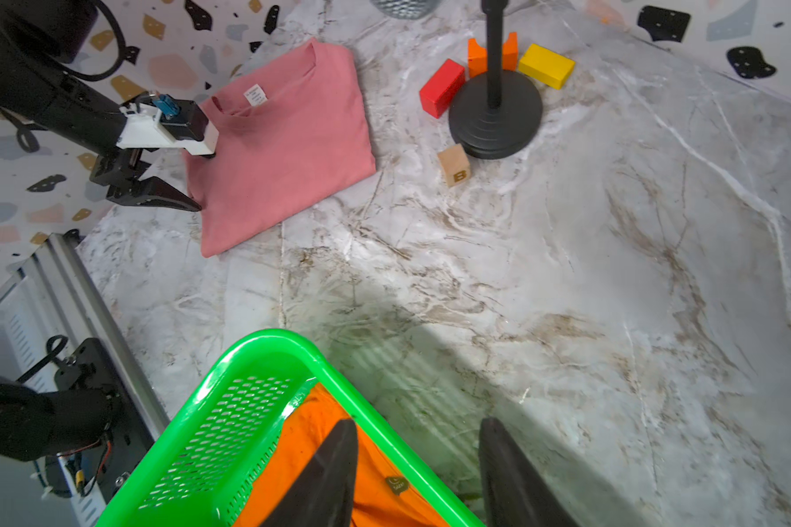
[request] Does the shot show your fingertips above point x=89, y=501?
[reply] yes
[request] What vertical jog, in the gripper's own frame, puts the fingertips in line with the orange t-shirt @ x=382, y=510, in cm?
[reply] down 21.8 centimeters
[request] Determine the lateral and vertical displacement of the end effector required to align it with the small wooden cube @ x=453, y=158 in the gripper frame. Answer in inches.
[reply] right 1.4 inches, up 1.4 inches
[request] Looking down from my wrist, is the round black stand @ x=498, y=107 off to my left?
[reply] no
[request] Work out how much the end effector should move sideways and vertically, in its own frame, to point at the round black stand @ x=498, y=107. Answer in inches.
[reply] right 3.5 inches, up 3.3 inches
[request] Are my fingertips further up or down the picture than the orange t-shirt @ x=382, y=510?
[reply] up
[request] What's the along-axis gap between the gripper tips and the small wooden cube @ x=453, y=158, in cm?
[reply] 29.3 centimeters
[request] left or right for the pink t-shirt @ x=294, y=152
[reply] left
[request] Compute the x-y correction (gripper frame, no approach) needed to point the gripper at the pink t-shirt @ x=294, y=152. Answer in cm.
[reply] left 17.7 centimeters, up 3.3 centimeters
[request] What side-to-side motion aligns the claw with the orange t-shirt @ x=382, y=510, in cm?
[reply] left 3.4 centimeters
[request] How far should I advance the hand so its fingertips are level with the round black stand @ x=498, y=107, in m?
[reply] 0.331 meters
